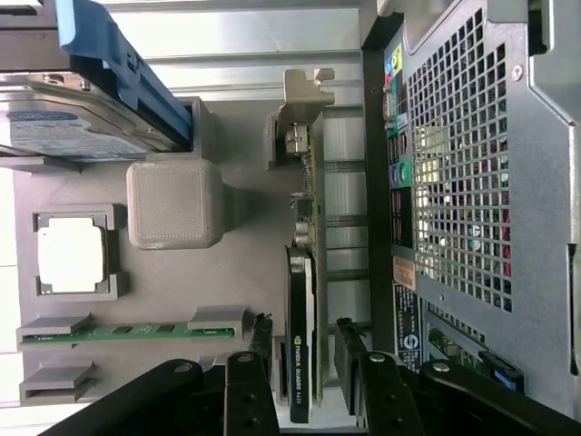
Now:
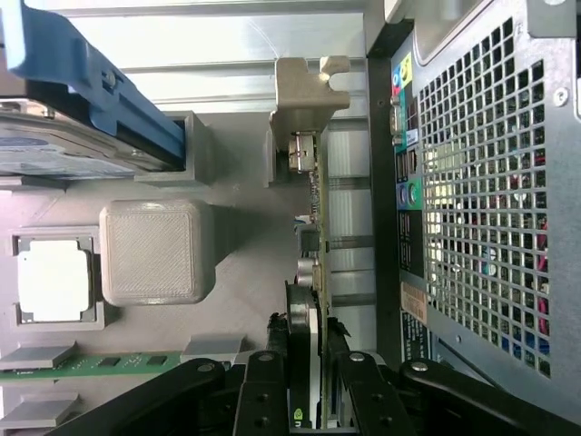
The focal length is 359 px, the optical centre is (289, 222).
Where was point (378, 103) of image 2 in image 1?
[371, 91]
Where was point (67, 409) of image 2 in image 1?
[83, 374]
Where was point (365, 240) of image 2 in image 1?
[360, 219]
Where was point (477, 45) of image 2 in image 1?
[455, 34]
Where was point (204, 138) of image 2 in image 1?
[209, 124]
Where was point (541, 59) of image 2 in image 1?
[503, 42]
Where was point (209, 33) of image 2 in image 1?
[214, 26]
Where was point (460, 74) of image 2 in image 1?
[442, 60]
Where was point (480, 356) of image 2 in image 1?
[458, 310]
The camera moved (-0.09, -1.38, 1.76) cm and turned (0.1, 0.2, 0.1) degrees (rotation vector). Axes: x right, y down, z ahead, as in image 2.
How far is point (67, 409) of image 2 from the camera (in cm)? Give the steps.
Same point in image 1: (83, 374)
Lens distortion: small
Without the rotation = (83, 374) rotated by (-0.1, -0.2, -0.1) degrees = (81, 375)
Shift in y = 375 - 409 = -34 px
Pixels from centre = 375 - 222 = 153 px
Depth = (focal length * move down - pixels from centre * move ahead) / shift = (359 * (-1.38) - 153 * 1.76) / (-34) = (-495.42 - 269.28) / (-34) = -764.7 / (-34) = 22.5 cm
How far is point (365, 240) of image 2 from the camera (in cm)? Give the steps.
Same point in image 1: (360, 219)
Lens distortion: small
Without the rotation = (360, 219) rotated by (-0.1, -0.2, -0.1) degrees = (359, 220)
Shift in y = 220 - 240 = -20 px
Pixels from centre = 220 - 222 = -2 px
Depth = (focal length * move down - pixels from centre * move ahead) / shift = (359 * (-1.38) - (-2) * 1.76) / (-20) = (-495.42 - (-3.52)) / (-20) = -491.9 / (-20) = 24.6 cm
